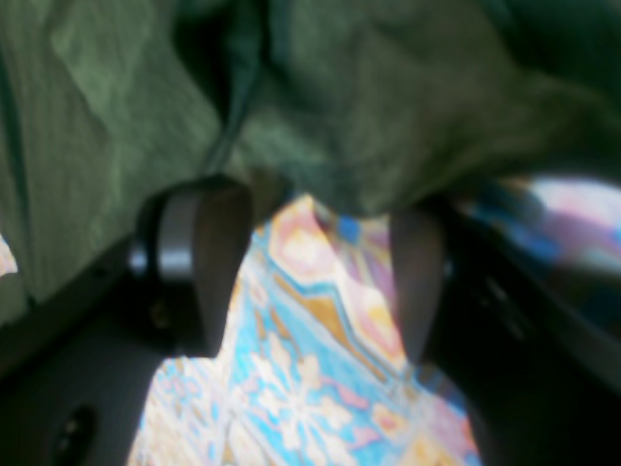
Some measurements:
[request] How far back from the lens is the spot at pixel (x=315, y=372)? Tell me briefly.
[reply] Around 161 millimeters.
[request] what's the gap in depth from the spot at pixel (x=620, y=17) to the spot at pixel (x=296, y=299)
Tell me briefly.
[reply] Depth difference is 86 millimeters.
[request] I want to know how far the spot at pixel (x=505, y=119) is from the spot at pixel (x=519, y=90). Tell me briefly.
[reply] I get 5 millimeters.
[request] Camera-to-spot at pixel (x=519, y=90) range? Tell me briefly.
[reply] Around 76 millimeters.
[request] Between the spot at pixel (x=620, y=17) and the spot at pixel (x=315, y=372), how far is it? Tell me briefly.
[reply] I'd say 138 millimeters.
[request] The spot at pixel (x=505, y=119): more than 58 millimeters from the lens or not?
[reply] Yes.
[request] What's the camera's distance to the spot at pixel (x=181, y=274)? Tell me briefly.
[reply] Close to 80 millimeters.
